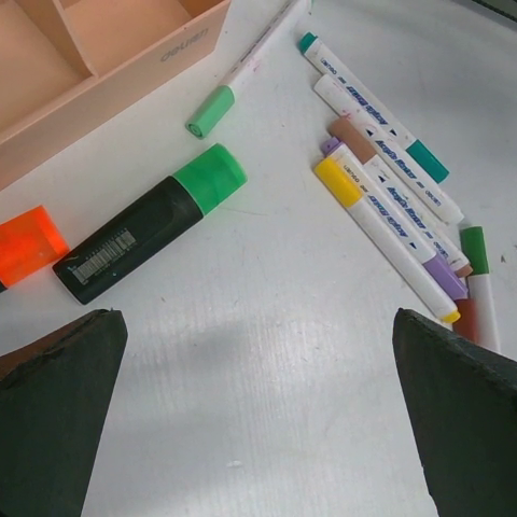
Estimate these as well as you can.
If this photo were cut into a left photo and a right photo, which one, left or right, would the orange cap at (24, 245) mostly fit into? left
To blur out the orange cap at (24, 245) for privacy, which half of the image can stay sharp, right or left? right
